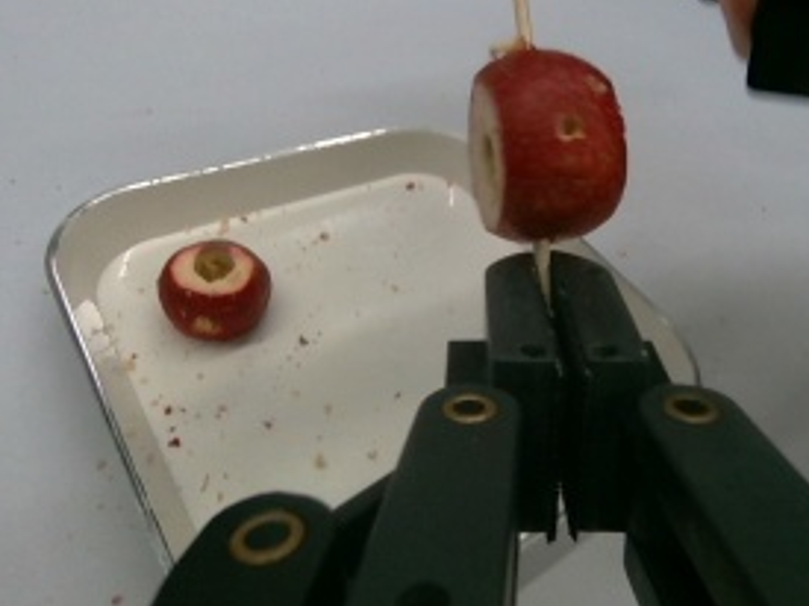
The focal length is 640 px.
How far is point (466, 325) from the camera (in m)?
0.204
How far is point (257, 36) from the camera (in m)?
0.311
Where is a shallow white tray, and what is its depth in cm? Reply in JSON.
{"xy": [275, 410], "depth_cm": 16.9}
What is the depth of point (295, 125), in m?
0.266
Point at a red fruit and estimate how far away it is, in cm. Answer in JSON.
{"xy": [548, 151], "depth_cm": 7.7}
